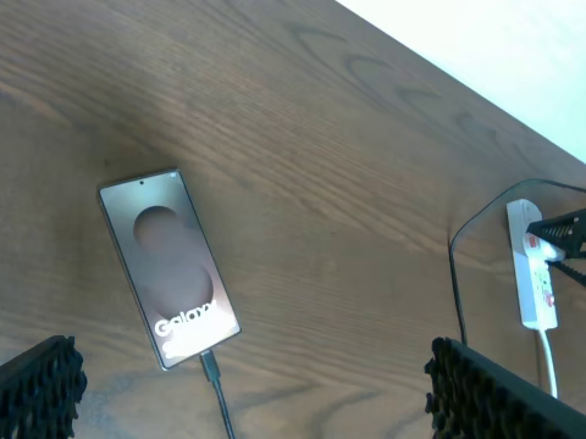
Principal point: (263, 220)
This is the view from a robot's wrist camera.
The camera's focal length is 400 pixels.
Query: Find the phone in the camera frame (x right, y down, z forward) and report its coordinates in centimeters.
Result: (-7.4, 5.7, 34.1)
